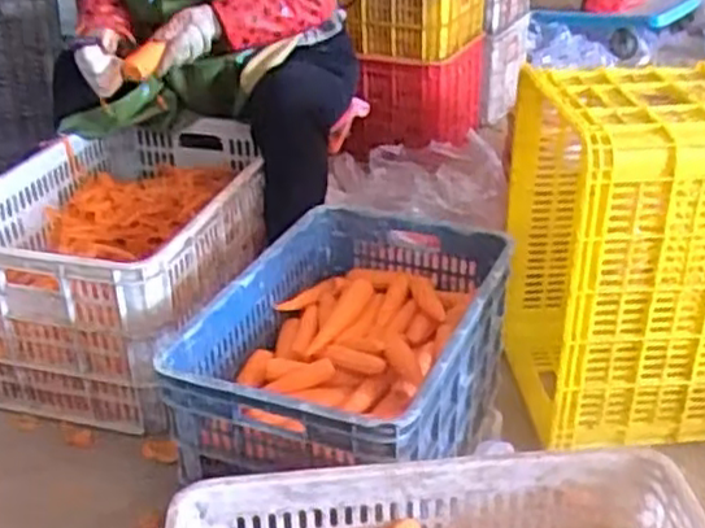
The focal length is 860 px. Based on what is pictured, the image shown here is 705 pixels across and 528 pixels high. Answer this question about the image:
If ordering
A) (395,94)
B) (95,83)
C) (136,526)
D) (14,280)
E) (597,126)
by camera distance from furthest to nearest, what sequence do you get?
(395,94), (95,83), (14,280), (136,526), (597,126)

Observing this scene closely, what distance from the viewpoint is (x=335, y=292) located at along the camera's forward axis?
144.1 cm

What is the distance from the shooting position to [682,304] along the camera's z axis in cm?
120.6

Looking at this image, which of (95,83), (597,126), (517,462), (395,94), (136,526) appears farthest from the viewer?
(395,94)

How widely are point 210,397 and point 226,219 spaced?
443 mm

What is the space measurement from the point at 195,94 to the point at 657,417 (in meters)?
1.091

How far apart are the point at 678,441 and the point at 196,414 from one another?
74.1 cm

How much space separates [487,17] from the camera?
225.8 cm

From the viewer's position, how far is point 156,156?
1.785 metres

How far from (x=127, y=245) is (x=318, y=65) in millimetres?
530

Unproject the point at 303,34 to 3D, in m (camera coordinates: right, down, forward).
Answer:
(-0.096, -0.445, 1.659)

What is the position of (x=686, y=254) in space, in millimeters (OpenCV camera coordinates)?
(456, -13, 1170)

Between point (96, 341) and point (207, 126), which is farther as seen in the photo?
point (207, 126)

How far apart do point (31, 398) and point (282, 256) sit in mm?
478

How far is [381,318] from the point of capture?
1.402 metres

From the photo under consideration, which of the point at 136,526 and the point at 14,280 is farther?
the point at 14,280

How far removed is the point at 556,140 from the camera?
1.443 m

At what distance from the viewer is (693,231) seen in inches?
45.63

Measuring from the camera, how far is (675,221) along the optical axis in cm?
114.0

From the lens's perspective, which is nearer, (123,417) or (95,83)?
(123,417)

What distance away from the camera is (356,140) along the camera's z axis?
2.133 metres

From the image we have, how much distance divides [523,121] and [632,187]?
38.6 cm

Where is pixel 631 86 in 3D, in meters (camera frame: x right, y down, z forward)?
(0.420, -0.267, 1.283)
